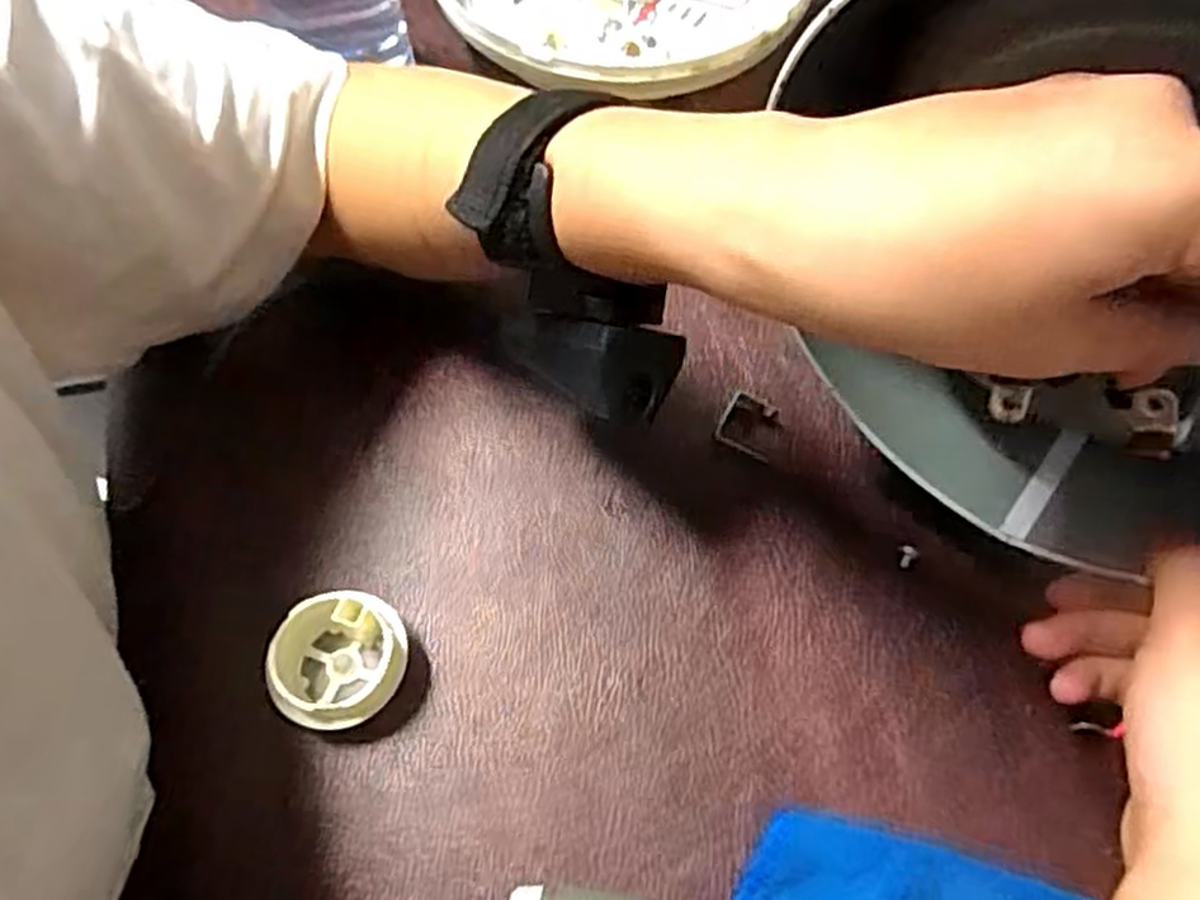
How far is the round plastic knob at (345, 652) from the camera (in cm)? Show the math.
Edge pixels: (264, 659), (409, 659)
True size ≈ 5.1 cm
Size in the image = 409 − 264 = 145 px
Focal length ≈ 900 px
Depth = focal length × true size / size in the image = 900 × 5.1 / 145 = 31.7 cm
